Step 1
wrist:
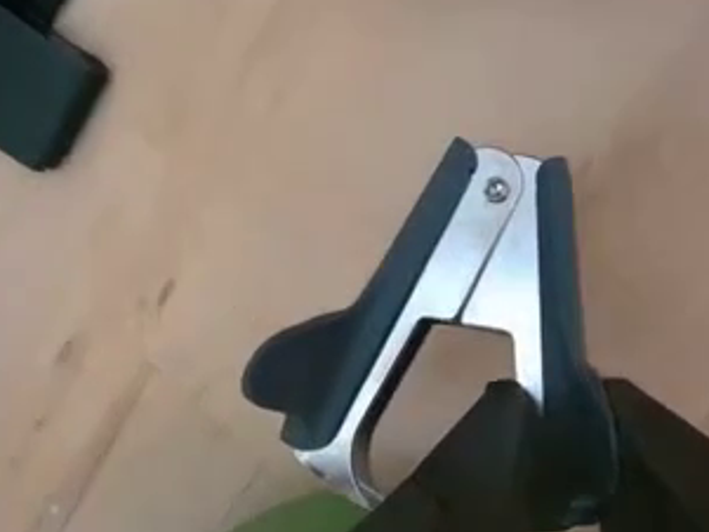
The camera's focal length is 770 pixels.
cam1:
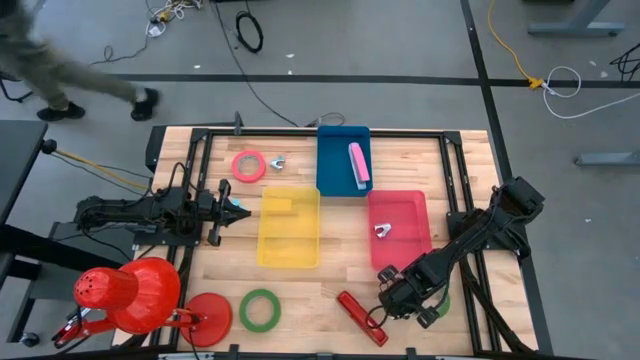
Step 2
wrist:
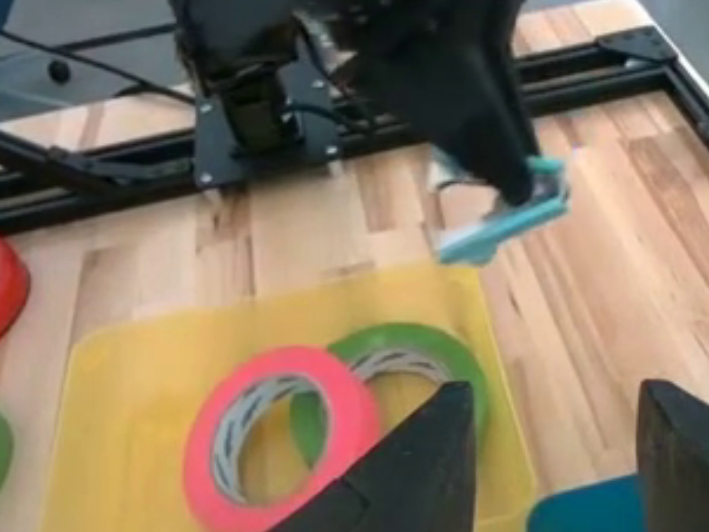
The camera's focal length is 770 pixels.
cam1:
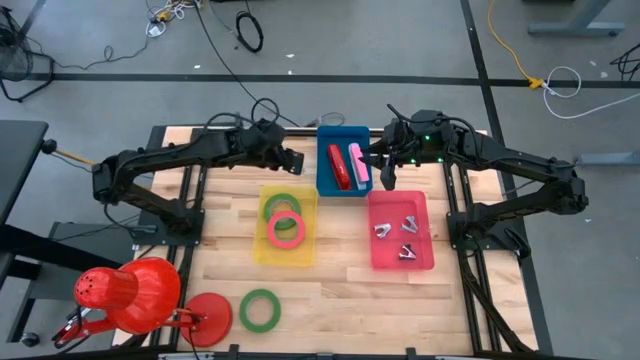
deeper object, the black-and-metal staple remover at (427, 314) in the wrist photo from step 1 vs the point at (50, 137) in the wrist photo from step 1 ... point at (50, 137) in the wrist photo from step 1
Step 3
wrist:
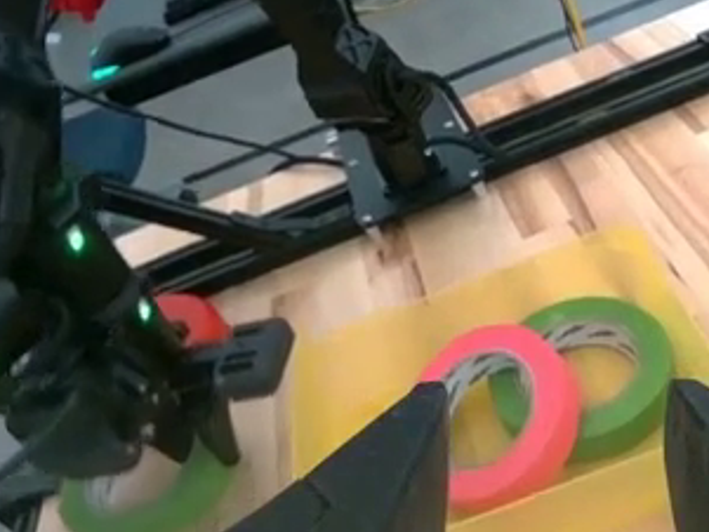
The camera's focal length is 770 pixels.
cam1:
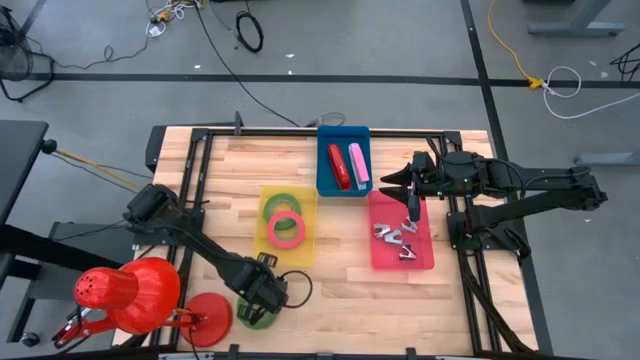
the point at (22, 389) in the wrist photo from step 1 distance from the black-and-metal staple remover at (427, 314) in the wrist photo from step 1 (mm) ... 110
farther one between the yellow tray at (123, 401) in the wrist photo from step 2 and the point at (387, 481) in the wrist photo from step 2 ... yellow tray at (123, 401) in the wrist photo from step 2
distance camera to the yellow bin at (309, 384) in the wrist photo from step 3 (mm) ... 536
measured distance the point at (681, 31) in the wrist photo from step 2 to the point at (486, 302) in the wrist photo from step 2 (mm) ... 2101
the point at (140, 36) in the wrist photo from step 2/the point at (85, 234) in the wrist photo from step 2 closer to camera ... point at (85, 234) in the wrist photo from step 2
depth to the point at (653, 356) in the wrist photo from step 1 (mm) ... 130
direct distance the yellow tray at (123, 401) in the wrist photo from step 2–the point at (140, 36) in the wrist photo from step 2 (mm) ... 2507
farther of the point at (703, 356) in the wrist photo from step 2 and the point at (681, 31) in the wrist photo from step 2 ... point at (681, 31) in the wrist photo from step 2
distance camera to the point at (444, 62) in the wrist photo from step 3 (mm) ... 3026
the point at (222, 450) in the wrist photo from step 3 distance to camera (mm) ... 529
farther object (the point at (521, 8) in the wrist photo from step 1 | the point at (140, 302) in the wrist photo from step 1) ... point at (140, 302) in the wrist photo from step 1
